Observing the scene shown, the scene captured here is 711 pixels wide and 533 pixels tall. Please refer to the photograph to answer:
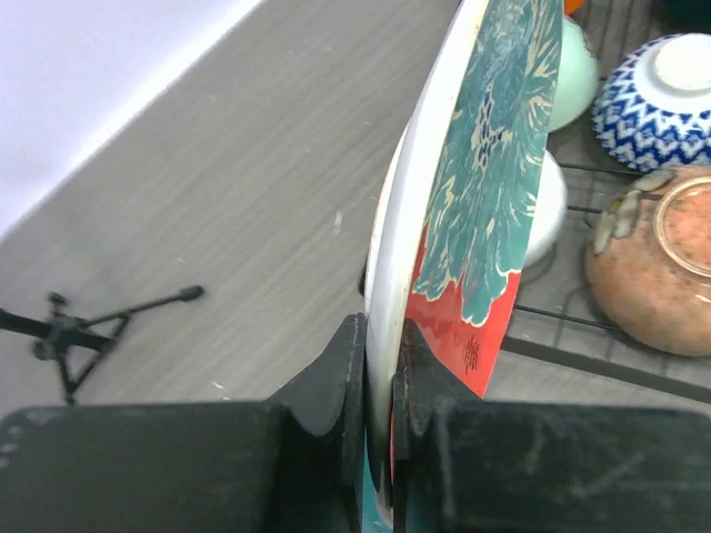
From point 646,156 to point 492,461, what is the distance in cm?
38.7

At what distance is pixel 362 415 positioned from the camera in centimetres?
9.6

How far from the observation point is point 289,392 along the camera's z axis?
0.287 feet

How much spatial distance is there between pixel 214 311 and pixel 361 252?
156mm

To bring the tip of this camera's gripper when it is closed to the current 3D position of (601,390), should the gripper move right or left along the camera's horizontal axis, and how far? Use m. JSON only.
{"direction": "right", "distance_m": 0.173}

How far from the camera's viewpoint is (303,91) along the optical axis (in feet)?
1.78

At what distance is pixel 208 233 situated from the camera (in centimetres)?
51.4

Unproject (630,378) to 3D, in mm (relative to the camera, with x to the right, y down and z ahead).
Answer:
(192, 78, 321)

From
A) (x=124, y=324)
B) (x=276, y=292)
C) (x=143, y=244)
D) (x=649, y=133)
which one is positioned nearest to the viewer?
(x=649, y=133)

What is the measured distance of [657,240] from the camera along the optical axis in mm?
276

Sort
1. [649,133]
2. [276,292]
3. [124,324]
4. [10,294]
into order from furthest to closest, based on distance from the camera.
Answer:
[10,294] > [124,324] > [276,292] > [649,133]

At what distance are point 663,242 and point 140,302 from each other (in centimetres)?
47.3

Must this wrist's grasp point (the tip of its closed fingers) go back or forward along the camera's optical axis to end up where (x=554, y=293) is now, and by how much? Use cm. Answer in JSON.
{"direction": "forward", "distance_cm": 22.4}

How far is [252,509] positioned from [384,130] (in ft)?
1.57

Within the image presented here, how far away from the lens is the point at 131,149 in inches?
23.82

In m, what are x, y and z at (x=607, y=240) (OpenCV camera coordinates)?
(0.167, -0.017, 0.307)

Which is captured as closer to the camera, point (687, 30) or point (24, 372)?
point (687, 30)

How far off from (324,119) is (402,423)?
484 millimetres

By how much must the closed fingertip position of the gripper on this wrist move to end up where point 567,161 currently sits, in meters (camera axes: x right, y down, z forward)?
(0.169, -0.106, 0.237)

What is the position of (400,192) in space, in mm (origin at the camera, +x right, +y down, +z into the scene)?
(9, -15, 96)

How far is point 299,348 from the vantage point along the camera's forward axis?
0.43m

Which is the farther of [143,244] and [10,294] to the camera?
[10,294]

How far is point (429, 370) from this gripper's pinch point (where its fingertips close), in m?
0.05

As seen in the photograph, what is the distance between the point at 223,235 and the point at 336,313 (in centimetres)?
15.9

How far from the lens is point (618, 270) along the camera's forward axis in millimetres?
297

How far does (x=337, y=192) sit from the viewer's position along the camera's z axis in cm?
47.9

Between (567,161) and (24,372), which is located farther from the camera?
(24,372)
